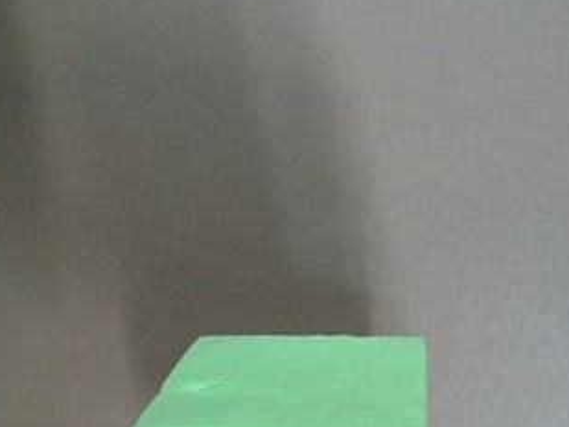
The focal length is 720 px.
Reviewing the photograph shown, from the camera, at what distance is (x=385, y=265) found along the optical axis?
230 mm

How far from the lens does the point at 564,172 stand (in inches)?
8.74

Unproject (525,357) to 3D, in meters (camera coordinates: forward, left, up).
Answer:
(0.223, -0.078, -0.047)

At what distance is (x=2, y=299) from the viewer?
0.249 metres

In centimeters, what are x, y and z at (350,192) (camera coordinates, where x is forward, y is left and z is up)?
(23.2, -2.2, 0.7)

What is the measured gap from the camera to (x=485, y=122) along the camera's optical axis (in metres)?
0.226

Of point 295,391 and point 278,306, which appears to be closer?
point 295,391

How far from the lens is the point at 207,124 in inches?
9.44

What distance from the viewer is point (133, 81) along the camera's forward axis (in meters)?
0.244

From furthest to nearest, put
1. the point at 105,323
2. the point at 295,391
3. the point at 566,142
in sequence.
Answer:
the point at 105,323
the point at 566,142
the point at 295,391

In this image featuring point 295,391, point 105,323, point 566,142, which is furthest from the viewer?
point 105,323

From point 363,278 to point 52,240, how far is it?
4.17 inches

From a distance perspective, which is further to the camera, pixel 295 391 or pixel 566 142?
pixel 566 142

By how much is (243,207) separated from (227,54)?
0.051 m

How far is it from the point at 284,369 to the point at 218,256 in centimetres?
8.2

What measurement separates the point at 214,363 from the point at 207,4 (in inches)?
5.05

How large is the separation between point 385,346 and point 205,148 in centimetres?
9.9

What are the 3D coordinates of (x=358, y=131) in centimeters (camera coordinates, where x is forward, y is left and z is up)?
(23.2, -2.4, 2.6)

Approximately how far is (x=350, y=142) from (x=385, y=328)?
6.2 cm

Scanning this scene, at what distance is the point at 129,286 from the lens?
0.243 m

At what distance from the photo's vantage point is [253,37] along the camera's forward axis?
23.8 cm

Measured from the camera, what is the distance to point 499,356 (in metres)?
0.224
